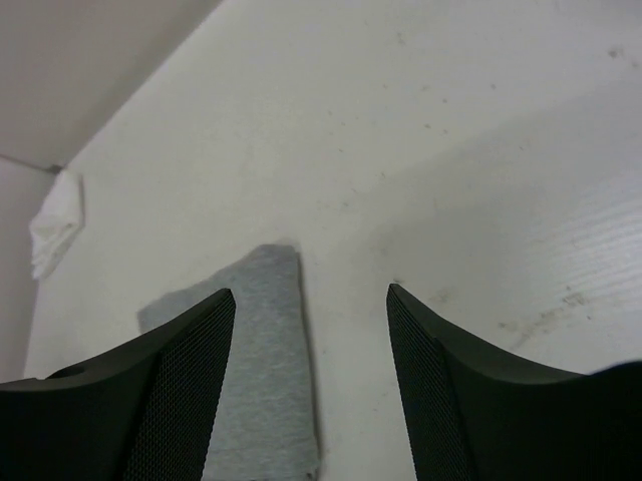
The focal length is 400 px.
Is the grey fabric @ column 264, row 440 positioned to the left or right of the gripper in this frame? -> Left
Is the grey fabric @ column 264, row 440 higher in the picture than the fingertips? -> No
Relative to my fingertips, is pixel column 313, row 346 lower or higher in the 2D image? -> Lower
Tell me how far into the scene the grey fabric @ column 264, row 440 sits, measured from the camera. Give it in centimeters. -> ~28.9 cm
